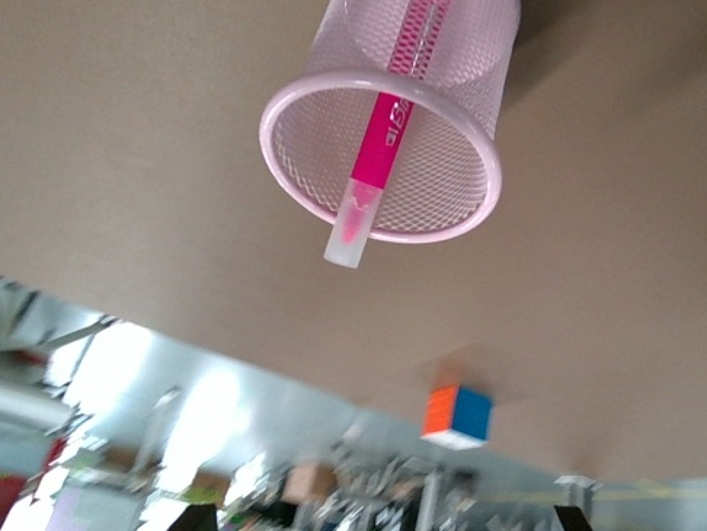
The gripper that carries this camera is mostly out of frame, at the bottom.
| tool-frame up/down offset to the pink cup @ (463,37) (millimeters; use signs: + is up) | 148 |
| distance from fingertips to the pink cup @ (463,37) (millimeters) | 153 |
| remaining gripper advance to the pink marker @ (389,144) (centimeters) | 6.7 |
